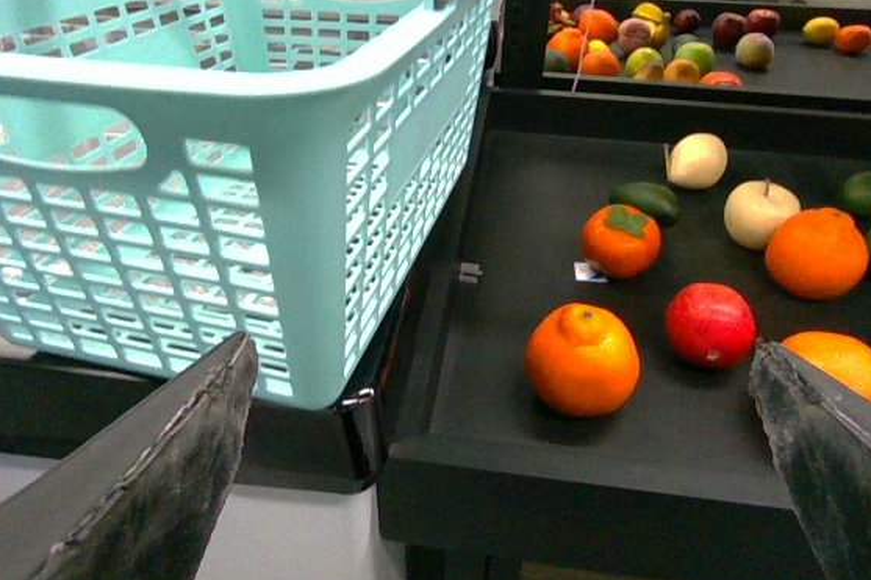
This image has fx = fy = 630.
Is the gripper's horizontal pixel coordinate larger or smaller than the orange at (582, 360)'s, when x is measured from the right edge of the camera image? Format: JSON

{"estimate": "larger"}

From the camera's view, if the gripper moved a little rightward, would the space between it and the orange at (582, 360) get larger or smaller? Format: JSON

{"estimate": "smaller"}

